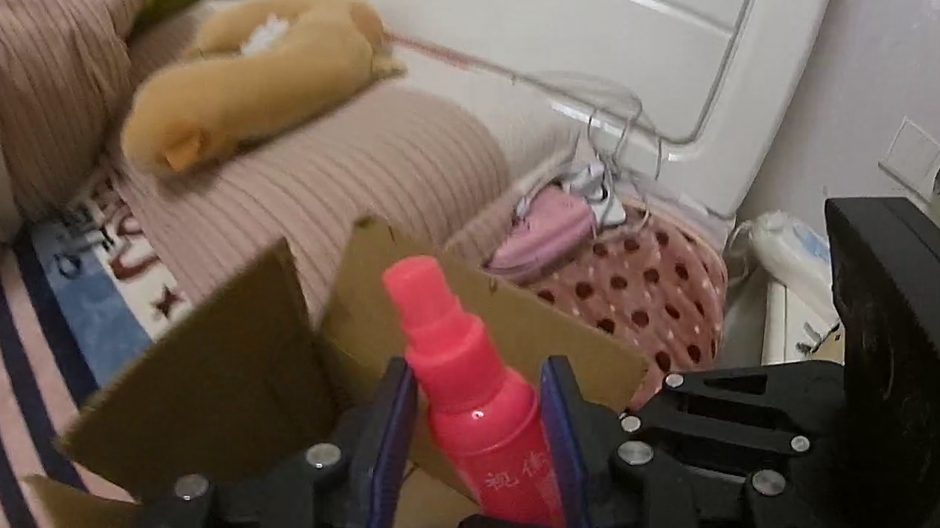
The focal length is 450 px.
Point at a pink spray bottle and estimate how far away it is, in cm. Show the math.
Pixel: (482, 401)
Edge pixels: (427, 411), (524, 378)
Apparent size = sqrt((524 - 427)**2 + (411 - 378)**2) = 102 px
Actual size ~ 2.7 cm
Distance = focal length * actual size / apparent size = 450 * 2.7 / 102 = 11.9 cm
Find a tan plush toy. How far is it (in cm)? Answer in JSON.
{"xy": [251, 77], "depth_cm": 36.4}
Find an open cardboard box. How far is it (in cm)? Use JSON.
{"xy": [213, 380], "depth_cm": 16.8}
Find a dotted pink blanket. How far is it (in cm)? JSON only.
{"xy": [636, 290], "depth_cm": 41.8}
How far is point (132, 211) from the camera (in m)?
0.407
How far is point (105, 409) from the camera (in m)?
0.114
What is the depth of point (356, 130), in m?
0.390
